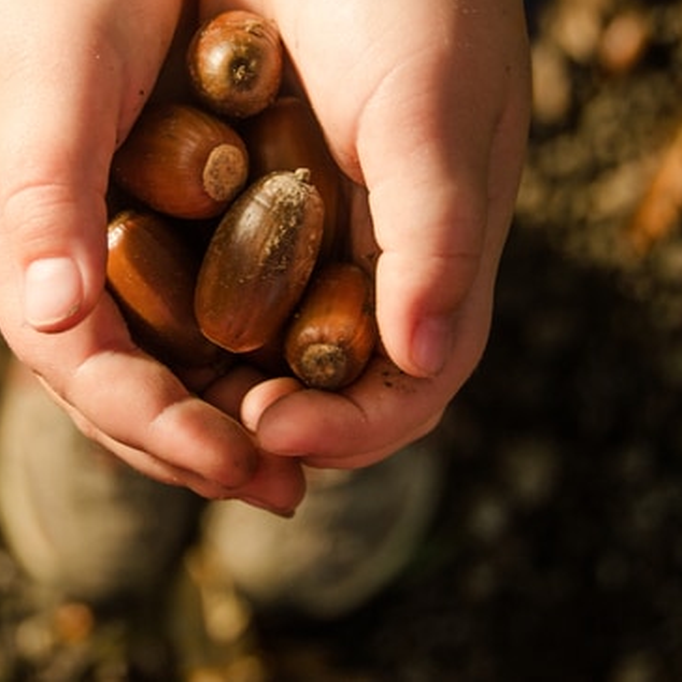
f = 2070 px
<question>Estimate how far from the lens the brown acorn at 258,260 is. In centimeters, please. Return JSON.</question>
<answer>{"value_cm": 28.0}</answer>
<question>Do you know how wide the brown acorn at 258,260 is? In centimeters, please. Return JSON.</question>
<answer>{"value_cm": 1.4}</answer>
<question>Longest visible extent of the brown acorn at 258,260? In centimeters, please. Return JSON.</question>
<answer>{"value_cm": 2.6}</answer>
